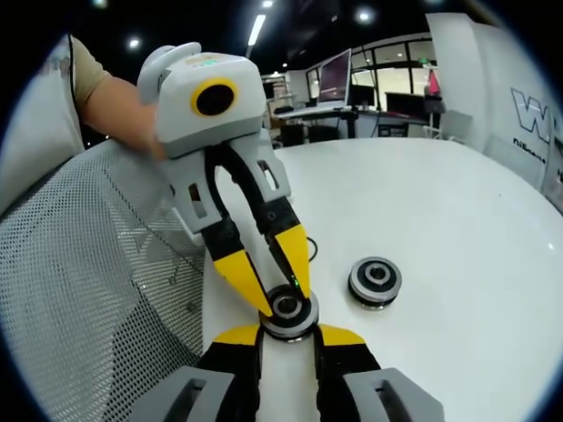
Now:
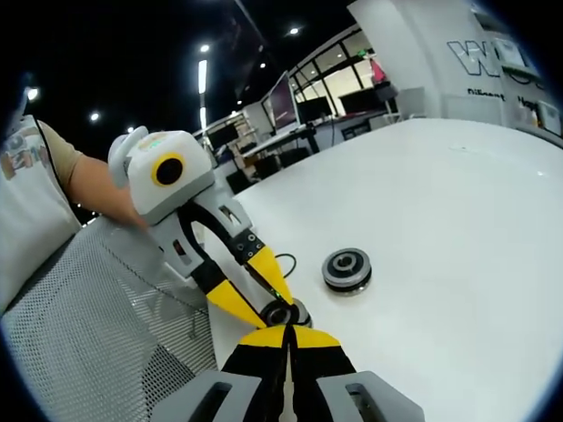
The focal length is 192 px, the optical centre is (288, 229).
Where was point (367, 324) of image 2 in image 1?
[380, 345]
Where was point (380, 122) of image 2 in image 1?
[418, 131]
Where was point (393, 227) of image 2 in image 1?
[424, 249]
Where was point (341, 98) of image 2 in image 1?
[387, 94]
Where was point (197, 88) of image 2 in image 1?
[247, 39]
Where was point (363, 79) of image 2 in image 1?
[415, 85]
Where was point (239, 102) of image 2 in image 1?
[285, 65]
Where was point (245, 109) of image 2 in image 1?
[288, 73]
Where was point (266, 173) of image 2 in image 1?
[290, 140]
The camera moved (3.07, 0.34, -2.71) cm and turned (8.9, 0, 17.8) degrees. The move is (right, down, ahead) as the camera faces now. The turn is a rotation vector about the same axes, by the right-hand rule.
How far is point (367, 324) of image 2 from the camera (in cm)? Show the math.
Same point in image 1: (380, 345)
Lens distortion: too large to triangulate
Depth ≈ 12.1 cm
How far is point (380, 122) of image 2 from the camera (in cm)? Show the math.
Same point in image 1: (418, 131)
Lens distortion: too large to triangulate
Depth ≈ 172.2 cm
